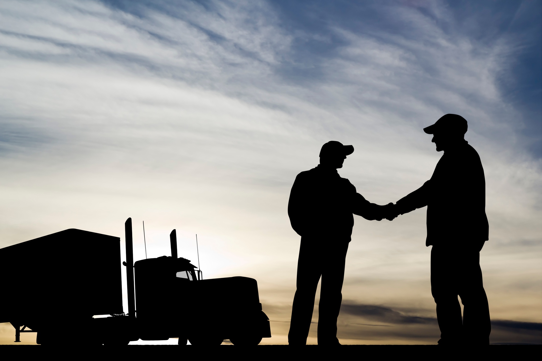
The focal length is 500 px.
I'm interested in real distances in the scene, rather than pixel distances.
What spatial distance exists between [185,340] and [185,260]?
2057 millimetres

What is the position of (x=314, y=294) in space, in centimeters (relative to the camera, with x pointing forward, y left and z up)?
(644, -56, -147)

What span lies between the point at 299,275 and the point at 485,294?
2255mm

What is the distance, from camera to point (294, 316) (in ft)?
21.0

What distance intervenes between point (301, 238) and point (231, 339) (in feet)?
23.6

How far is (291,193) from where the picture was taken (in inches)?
267

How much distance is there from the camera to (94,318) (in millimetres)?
14094

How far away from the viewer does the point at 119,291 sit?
14.9m

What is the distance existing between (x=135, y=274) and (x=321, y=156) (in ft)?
27.8

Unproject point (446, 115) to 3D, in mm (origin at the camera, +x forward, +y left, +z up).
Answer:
(6363, -2240, 825)

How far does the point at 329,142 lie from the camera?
6.82 meters

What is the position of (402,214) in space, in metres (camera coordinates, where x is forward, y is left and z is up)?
(8.10, -2.13, -0.55)

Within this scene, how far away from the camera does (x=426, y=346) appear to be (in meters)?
5.97

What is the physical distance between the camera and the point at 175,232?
49.2 ft

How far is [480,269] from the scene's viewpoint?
597 cm

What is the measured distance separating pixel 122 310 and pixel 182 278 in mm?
2800

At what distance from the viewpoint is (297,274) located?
650 centimetres
